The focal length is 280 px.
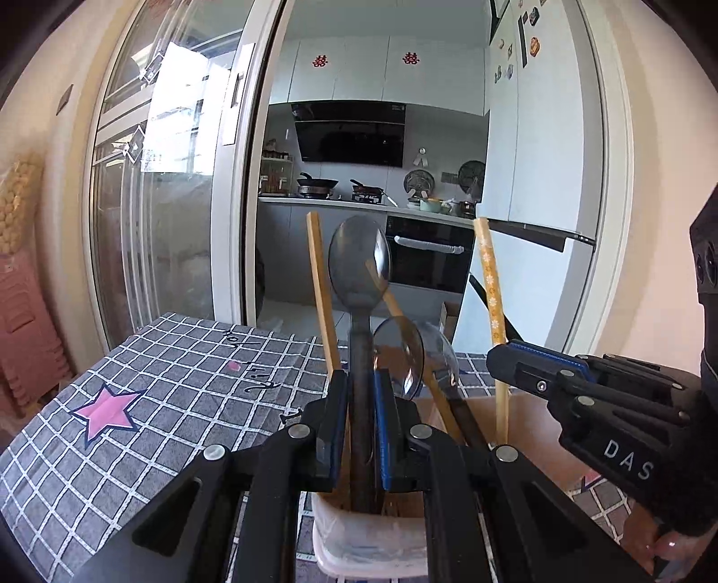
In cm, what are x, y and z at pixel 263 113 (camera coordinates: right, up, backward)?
(-18.3, 35.8, -39.7)

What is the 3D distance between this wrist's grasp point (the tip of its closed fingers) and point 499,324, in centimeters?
7.7

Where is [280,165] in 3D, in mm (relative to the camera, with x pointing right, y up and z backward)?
(-724, 1252, -2148)

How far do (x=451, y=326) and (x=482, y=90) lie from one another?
5.607 feet

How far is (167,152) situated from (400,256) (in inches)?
61.24

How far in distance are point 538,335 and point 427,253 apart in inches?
52.11

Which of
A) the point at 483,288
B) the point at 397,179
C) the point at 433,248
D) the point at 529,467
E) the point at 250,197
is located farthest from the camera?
the point at 397,179

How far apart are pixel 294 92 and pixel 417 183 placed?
4.121 feet

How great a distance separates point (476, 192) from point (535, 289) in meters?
1.79

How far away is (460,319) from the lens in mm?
1347

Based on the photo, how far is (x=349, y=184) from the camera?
6.942 feet

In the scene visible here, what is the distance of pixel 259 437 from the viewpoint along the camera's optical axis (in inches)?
9.88

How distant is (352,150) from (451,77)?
1.02 m

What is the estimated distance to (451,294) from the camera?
1.85 meters

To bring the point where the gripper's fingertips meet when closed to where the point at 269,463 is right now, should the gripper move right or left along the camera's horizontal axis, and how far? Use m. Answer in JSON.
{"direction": "left", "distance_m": 0.025}

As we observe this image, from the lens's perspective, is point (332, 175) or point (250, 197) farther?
point (332, 175)

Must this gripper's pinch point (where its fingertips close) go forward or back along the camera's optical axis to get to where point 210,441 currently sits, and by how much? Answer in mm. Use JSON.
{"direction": "forward", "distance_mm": 100}

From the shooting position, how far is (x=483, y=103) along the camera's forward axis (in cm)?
143.3

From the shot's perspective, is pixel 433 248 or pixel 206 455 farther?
pixel 433 248

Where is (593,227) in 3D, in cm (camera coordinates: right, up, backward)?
(45.3, 15.6, -38.5)

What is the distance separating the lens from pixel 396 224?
1755mm

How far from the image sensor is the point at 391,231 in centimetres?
177.4

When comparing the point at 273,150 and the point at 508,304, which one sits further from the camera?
the point at 273,150

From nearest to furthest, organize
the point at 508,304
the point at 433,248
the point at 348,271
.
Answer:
the point at 348,271, the point at 508,304, the point at 433,248

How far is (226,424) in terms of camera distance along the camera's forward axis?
259 millimetres

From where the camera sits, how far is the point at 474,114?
1.50 m

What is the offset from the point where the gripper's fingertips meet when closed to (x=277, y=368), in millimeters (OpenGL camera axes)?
(-120, -53, -244)
